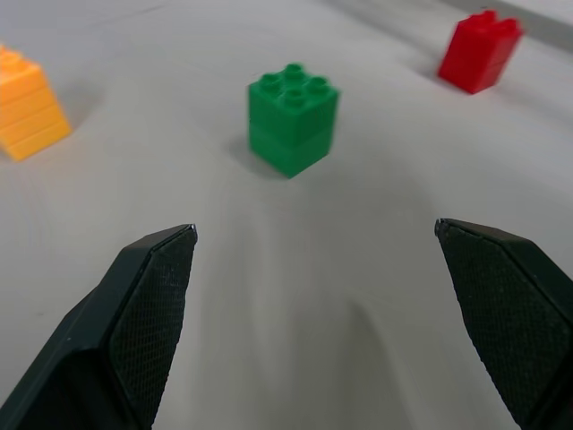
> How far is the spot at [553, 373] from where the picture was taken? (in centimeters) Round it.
Approx. 6 cm.
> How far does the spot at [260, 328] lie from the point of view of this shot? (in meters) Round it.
Approx. 0.12 m.
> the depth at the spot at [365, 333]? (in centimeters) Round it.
Approx. 12 cm.
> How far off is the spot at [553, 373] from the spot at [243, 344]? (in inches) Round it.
Approx. 3 in.
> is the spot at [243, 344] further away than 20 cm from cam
No.
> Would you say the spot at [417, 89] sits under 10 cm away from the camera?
No.
